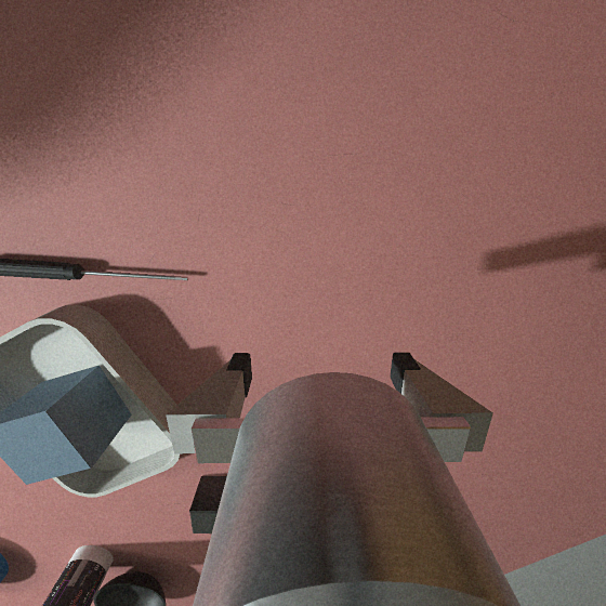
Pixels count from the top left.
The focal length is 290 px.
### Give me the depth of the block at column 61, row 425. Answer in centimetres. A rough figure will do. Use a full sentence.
In this image, the depth of the block at column 61, row 425 is roughly 22 centimetres.

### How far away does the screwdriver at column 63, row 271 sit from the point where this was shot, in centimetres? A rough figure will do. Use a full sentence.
The camera is separated from the screwdriver at column 63, row 271 by 22 centimetres.

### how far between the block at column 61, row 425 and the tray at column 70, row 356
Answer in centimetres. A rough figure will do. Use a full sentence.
distance from the block at column 61, row 425 to the tray at column 70, row 356 is roughly 7 centimetres

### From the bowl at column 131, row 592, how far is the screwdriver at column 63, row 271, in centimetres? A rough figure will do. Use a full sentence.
The estimated distance from the screwdriver at column 63, row 271 to the bowl at column 131, row 592 is 46 centimetres.

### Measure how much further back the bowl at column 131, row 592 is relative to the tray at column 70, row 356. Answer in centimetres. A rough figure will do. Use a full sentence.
Behind the tray at column 70, row 356, at a greater camera distance, sits the bowl at column 131, row 592, by 13 centimetres.

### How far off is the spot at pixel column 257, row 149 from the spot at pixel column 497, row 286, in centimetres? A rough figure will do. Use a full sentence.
The spot at pixel column 497, row 286 and the spot at pixel column 257, row 149 sit about 23 centimetres from each other.

